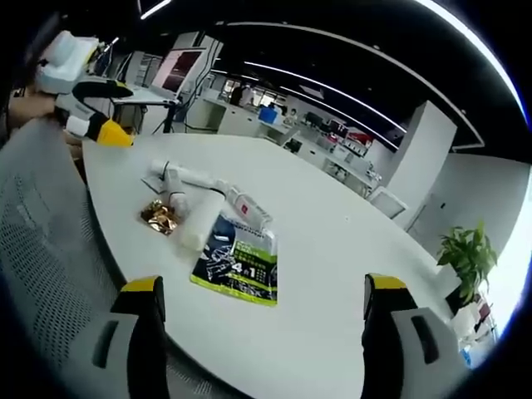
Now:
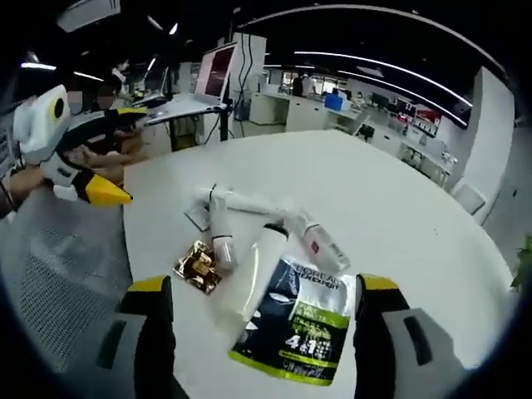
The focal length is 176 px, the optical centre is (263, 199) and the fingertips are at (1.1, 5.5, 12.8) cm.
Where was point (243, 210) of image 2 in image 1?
[189, 183]
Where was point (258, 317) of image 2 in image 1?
[208, 250]
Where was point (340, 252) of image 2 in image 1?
[263, 211]
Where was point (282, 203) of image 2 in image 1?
[219, 179]
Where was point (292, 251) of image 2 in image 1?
[227, 211]
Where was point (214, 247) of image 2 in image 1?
[170, 201]
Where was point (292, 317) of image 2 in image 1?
[233, 251]
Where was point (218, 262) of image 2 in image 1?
[174, 212]
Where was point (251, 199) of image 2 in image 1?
[197, 175]
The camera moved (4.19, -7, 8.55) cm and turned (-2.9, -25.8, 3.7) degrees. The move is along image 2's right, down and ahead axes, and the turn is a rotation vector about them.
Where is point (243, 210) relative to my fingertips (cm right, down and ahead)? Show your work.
Same point in image 1: (189, 183)
Lens distortion: small
Without the rotation = (189, 183) rotated by (2.9, 25.8, -3.7) degrees = (271, 177)
Disparity in y = 177 − 210 = -33 px
Pixels from centre = 177 − 199 = -22 px
Depth = (focal length × move down − pixels from centre × move ahead) ÷ disparity = (176 × (-7) − (-22) × 8.55) ÷ (-33) = (-1232 − (-188.1)) ÷ (-33) = -1043.9 ÷ (-33) = 31.6 cm
Right of the camera = (x − centre x) × depth ÷ focal length = (243 − 263) × 31.6 ÷ 176 = -3.6 cm
Down from the camera = (y − centre y) × depth ÷ focal length = (210 − 199) × 31.6 ÷ 176 = 2.0 cm
From the fingertips = (right, down, depth) − fingertips = (-3.6, 2.0, 31.6) − (1.1, 5.5, 12.8) = (-4.7, -3.5, 18.8) cm
Between the fingers? no
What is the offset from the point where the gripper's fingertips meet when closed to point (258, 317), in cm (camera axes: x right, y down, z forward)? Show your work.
Same point in image 1: (208, 250)
Lens distortion: too large to triangulate
Depth by eye ≈ 16.3 cm
Right of the camera ≈ -0.6 cm
Down from the camera ≈ 13.2 cm
From the fingertips = (right, down, depth) − fingertips = (-0.6, 13.2, 16.3) − (1.1, 5.5, 12.8) = (-1.7, 7.7, 3.5) cm
Between the fingers? no
